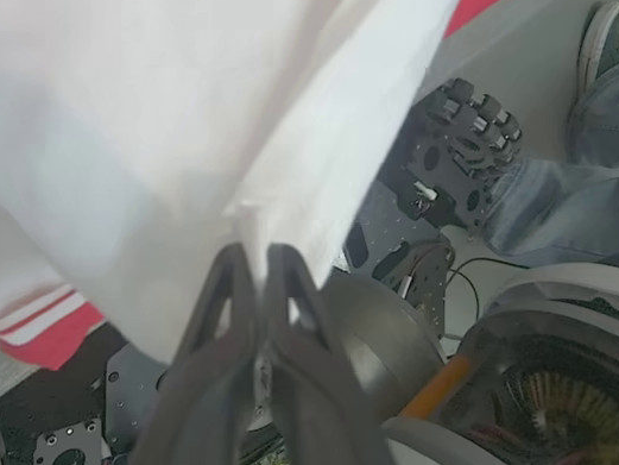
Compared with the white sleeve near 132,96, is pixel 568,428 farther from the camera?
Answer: yes
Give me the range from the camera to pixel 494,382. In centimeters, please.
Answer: approximately 36.6cm
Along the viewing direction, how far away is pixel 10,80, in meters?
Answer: approximately 0.115m
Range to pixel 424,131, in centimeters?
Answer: approximately 55.1cm
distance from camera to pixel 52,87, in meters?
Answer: approximately 0.119m
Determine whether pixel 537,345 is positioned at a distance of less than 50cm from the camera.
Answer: yes
